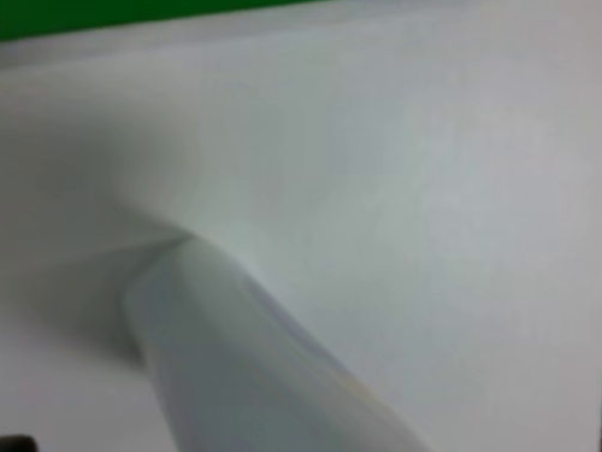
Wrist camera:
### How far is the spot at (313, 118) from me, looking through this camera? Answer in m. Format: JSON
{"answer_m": 0.192}

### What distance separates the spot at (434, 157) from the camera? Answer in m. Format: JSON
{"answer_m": 0.203}

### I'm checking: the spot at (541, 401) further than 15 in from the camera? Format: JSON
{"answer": false}

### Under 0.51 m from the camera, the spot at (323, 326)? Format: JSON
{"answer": true}

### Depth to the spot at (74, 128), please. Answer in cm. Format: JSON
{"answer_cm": 18.0}

